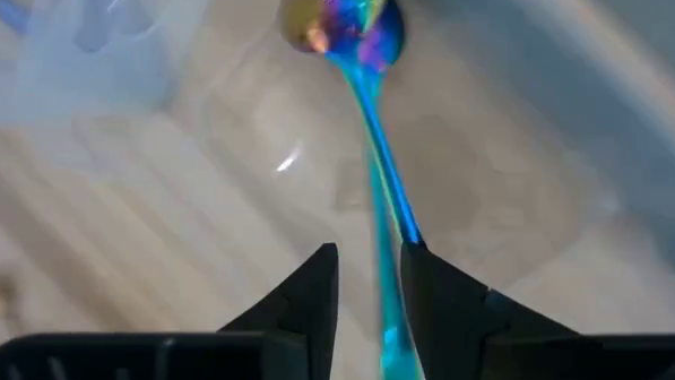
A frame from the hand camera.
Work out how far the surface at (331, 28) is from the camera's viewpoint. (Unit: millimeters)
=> 143 mm
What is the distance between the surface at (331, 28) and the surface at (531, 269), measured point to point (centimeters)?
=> 14.0 cm
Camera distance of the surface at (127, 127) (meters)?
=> 0.212 m
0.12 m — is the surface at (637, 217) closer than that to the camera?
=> no
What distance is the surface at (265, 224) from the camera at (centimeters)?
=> 20.0 cm
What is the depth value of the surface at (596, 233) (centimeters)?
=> 16.1 cm
